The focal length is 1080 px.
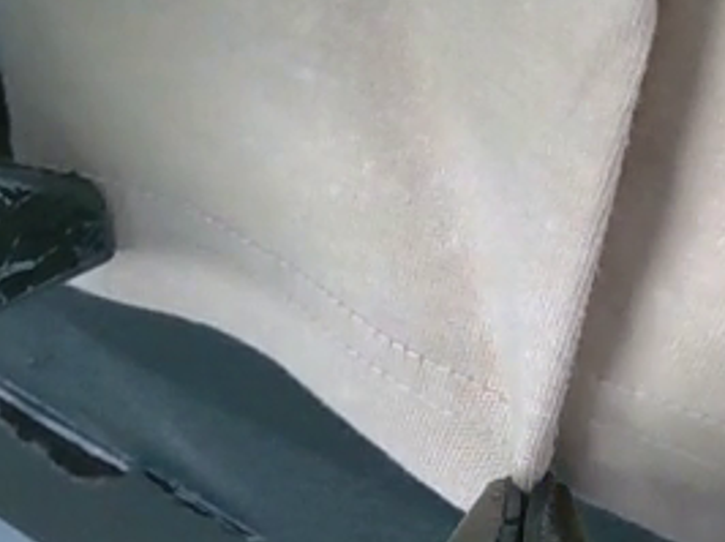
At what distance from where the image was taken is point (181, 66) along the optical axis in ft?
0.547

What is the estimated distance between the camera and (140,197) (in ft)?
0.596

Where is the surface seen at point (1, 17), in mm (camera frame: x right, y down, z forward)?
(-56, -39, 187)

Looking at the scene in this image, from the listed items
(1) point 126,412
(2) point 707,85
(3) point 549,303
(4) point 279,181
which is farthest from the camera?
(1) point 126,412

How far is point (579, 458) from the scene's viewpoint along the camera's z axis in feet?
0.480

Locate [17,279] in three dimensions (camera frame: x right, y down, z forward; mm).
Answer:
(-49, 2, 167)

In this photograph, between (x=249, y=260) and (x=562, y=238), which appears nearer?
(x=562, y=238)

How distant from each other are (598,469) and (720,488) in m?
0.018

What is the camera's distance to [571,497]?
0.453ft

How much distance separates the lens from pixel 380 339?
15.9cm

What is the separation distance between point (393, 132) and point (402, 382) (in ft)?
0.122

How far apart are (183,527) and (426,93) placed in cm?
12.3

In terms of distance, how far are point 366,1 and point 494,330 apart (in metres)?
0.046

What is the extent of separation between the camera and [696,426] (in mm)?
133

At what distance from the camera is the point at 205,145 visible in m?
0.169

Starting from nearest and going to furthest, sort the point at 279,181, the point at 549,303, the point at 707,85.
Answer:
the point at 707,85
the point at 549,303
the point at 279,181

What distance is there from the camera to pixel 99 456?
0.235 m

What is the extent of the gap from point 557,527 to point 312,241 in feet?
0.200

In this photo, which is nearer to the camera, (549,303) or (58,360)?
(549,303)

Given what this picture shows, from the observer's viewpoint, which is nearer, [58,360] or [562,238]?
[562,238]

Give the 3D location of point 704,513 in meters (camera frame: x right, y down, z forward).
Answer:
(0.046, 0.032, 0.137)

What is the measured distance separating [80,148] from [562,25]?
0.308ft

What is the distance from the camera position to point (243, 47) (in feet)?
0.520
